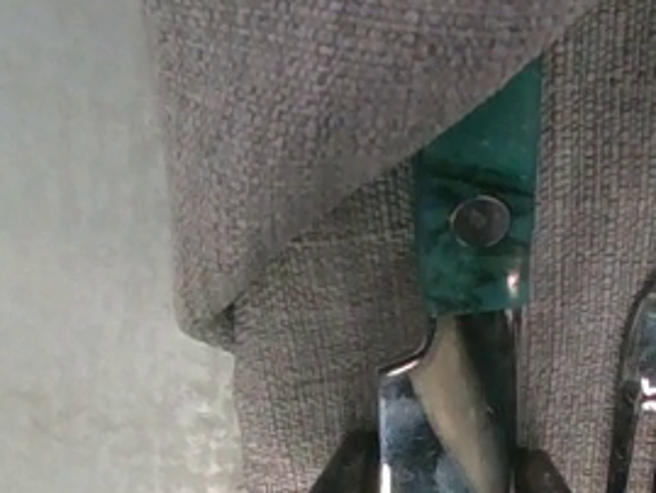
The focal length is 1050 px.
(1) Say how far point (391, 194) is from point (445, 125). Answer in centimetres.
Solution: 1.7 cm.
(2) How far does point (645, 460) lie from the point of view of this shot?
A. 26.5 cm B. 51.6 cm C. 13.6 cm
Solution: C
(3) What depth does the camera see point (130, 179) at?
A. 6.7 cm B. 13.5 cm C. 27.2 cm
Solution: B
(4) Find the real distance, not the image one, between point (257, 196) and point (547, 247).
A. 3.6 cm B. 2.0 cm
Solution: A
